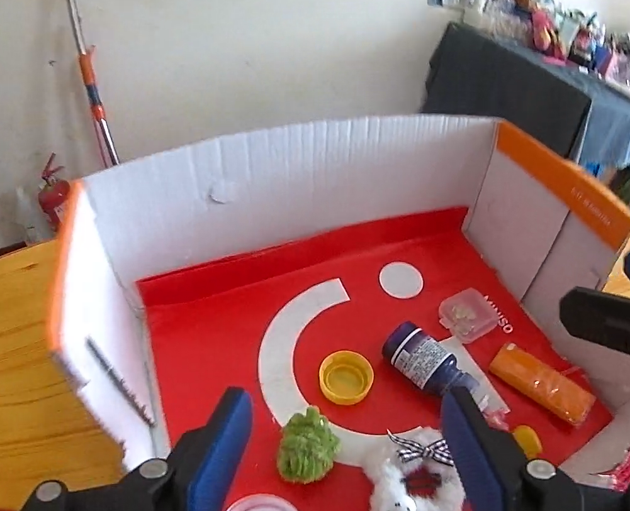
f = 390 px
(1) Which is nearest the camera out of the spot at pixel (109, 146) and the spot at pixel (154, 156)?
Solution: The spot at pixel (154, 156).
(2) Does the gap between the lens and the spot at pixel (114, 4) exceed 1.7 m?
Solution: No.
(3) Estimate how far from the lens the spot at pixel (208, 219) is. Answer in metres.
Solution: That's 0.229 m.
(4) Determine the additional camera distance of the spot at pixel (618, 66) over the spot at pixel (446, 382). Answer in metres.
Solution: 0.810 m.
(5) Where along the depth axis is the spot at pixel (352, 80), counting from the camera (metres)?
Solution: About 1.266 m from the camera.
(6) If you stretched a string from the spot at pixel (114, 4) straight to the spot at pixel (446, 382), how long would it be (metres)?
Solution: 1.240 m
